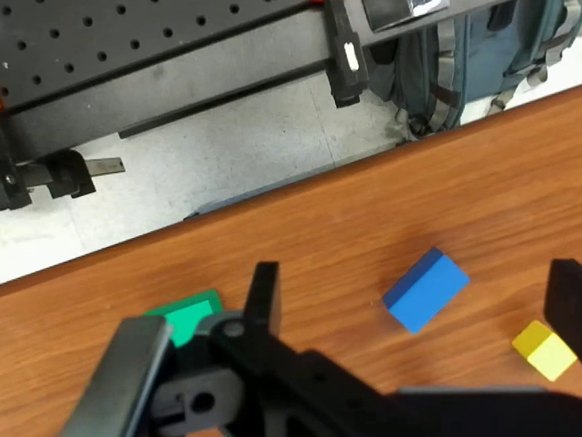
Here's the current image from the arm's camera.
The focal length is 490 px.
**Between the point at column 340, row 116 and the point at column 535, row 117, which is further from where the shot was taken?**
the point at column 340, row 116

**How far off is the blue block @ column 426, row 289 from whoever took this picture?**
0.356 m

**What's the distance to the point at column 157, row 369 from the camera position?**
0.101 m

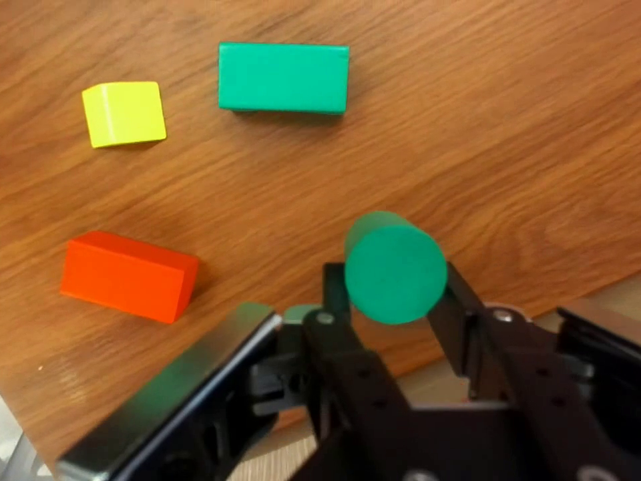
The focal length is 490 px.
**Between the point at column 405, row 181 and the green cylinder @ column 396, row 273, which is further from where the shot was taken?**
the point at column 405, row 181

**How far off is the yellow wedge @ column 125, row 113 from whoever took this picture?**
0.241 m

**What's the distance to the red block @ column 117, row 281 from the camera position?**
0.241 m

